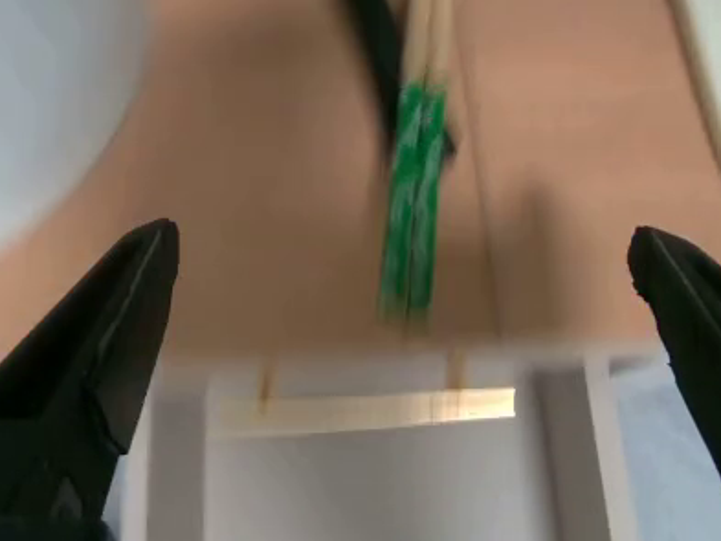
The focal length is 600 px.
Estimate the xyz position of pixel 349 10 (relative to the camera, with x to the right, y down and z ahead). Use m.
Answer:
(-0.004, -0.092, 0.207)

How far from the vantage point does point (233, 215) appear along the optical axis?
186mm

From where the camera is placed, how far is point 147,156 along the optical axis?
0.638 feet

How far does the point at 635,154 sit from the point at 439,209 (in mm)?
64

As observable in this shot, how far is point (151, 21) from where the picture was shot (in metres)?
0.212

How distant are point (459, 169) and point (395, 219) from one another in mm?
28

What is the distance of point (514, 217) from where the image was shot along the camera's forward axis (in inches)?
7.17

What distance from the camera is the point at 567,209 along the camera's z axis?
7.13 inches

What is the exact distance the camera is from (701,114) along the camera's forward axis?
0.189 metres

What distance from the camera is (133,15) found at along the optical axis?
0.208 meters

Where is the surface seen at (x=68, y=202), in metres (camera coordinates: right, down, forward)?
(-0.093, -0.022, 0.190)

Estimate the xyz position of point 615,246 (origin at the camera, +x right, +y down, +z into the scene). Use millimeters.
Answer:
(76, -7, 177)

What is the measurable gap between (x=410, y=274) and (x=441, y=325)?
1.8 centimetres

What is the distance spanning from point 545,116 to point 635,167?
32 mm

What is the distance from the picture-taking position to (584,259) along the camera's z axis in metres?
0.177

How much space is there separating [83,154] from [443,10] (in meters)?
0.131

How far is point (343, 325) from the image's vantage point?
17.5 cm

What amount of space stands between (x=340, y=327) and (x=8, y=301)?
101mm
